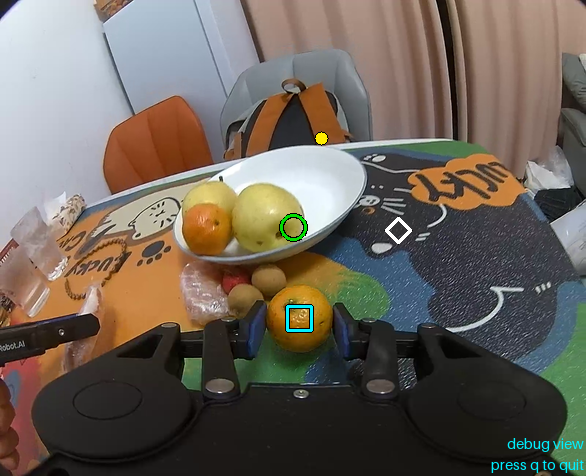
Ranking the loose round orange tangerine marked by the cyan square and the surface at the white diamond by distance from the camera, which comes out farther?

The surface at the white diamond

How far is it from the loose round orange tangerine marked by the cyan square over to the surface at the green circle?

9.4 cm

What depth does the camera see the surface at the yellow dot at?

61.2 cm

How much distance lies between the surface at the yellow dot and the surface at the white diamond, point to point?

44.3 cm

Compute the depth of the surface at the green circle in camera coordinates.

20.3 cm

